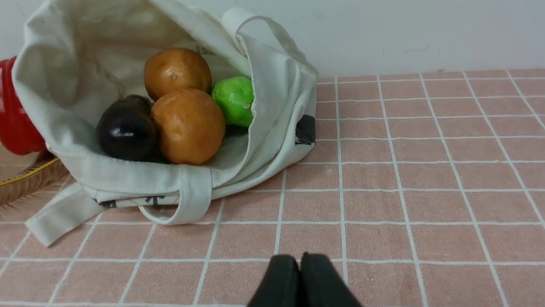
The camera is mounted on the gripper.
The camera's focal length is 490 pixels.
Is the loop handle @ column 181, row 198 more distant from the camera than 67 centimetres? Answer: No
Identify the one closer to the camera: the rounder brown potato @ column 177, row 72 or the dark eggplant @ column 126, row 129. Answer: Should be the dark eggplant.
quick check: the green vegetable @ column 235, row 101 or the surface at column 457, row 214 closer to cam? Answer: The nearer one is the surface at column 457, row 214.
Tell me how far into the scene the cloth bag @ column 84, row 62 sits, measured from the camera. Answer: Around 41.5 centimetres.
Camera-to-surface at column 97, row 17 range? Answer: 40.7 centimetres, roughly.
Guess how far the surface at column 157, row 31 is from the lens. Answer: It's roughly 43.3 centimetres from the lens.
